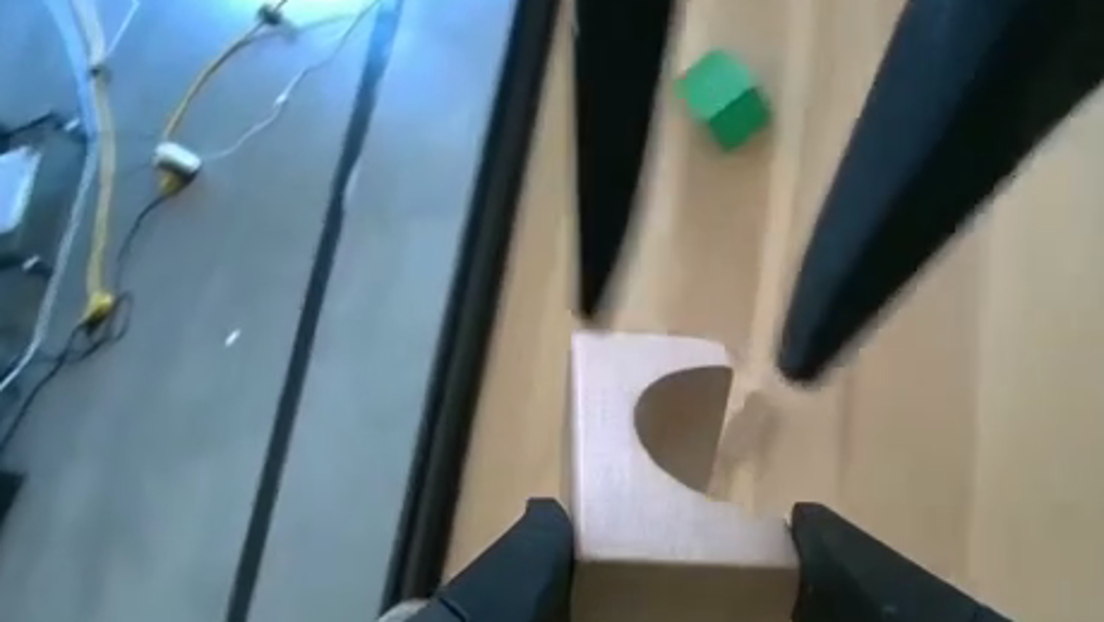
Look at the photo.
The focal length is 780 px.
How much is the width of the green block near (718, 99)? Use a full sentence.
Edge to edge, the green block near (718, 99) spans 3.6 centimeters.
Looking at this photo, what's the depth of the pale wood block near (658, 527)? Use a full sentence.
The range from the camera to the pale wood block near (658, 527) is 10.6 centimeters.
